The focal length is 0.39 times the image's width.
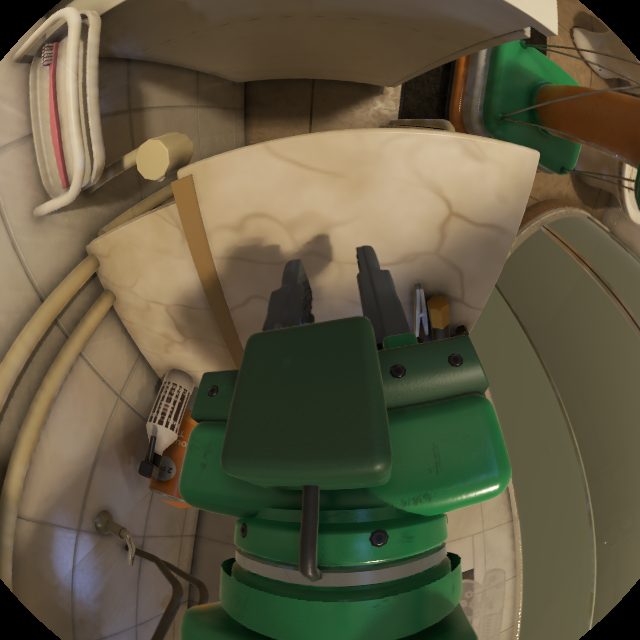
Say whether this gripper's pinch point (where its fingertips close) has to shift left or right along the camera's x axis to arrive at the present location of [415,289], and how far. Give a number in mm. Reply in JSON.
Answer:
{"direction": "right", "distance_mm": 88}

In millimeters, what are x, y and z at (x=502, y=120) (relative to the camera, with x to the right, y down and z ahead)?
(486, -531, 375)

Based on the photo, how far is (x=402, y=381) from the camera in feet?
0.212

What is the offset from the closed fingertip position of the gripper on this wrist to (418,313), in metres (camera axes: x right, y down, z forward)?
(0.098, 0.024, 0.097)

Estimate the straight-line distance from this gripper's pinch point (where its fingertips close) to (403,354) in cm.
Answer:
9.5

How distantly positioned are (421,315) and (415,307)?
12 mm

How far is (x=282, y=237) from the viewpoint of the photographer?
0.687 feet

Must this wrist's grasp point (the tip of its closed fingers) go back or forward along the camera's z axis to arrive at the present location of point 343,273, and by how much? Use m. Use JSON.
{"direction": "forward", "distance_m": 0.079}

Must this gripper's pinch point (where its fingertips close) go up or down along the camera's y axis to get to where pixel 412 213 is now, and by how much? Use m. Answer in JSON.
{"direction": "up", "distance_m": 0.058}

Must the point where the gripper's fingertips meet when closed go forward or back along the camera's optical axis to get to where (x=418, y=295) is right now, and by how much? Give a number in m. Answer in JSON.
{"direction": "forward", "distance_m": 0.080}

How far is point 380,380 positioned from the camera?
45 mm

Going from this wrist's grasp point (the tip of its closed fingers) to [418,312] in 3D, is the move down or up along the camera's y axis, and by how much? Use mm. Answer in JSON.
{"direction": "down", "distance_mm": 23}

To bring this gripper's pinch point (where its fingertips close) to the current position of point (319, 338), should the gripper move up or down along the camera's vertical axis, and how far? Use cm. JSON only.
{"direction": "down", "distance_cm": 3.5}

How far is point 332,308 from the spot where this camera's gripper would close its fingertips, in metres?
0.113

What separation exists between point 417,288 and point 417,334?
0.221 ft

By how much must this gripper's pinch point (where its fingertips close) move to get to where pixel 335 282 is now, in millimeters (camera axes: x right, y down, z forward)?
(7, -6, 87)

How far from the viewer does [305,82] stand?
57.3 centimetres

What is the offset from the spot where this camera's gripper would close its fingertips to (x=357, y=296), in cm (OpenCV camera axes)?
(3.1, 0.7, 9.8)

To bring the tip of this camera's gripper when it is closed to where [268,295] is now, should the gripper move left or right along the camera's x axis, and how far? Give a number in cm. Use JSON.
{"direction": "left", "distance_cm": 6.2}
